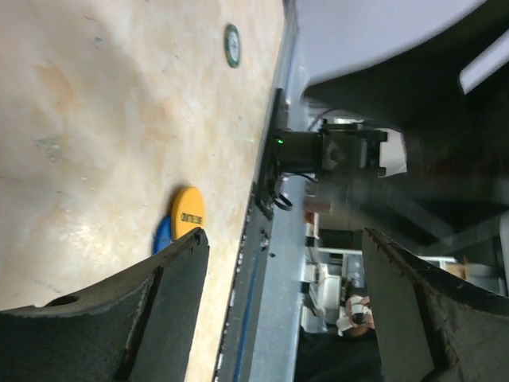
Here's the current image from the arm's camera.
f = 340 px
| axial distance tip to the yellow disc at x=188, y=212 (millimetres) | 65 |
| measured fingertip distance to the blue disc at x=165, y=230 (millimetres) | 108 |
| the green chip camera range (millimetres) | 330 |
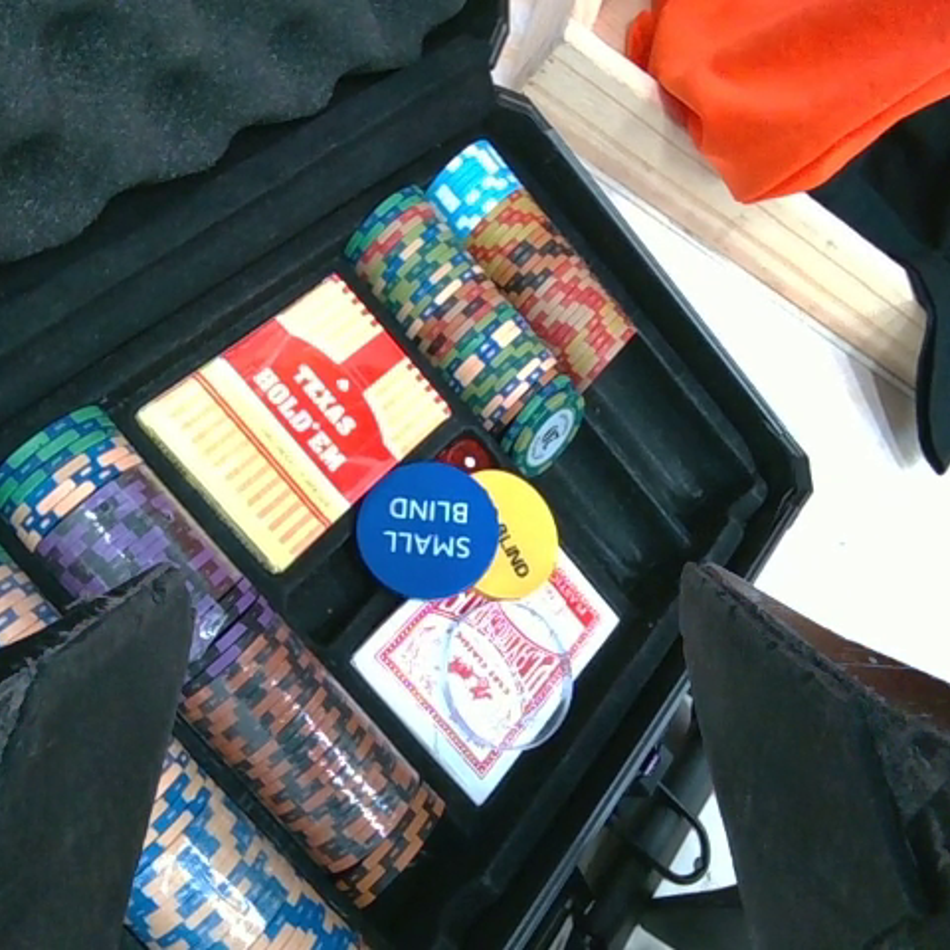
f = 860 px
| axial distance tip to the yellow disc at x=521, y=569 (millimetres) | 90 |
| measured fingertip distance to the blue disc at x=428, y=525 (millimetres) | 141 |
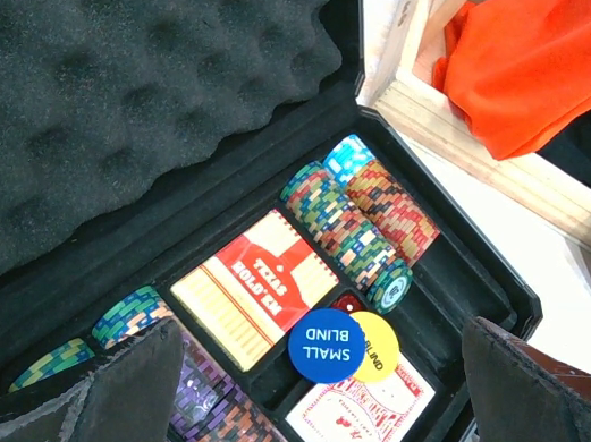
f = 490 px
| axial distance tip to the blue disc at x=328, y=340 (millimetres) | 82 |
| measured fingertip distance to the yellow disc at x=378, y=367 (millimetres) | 179 |
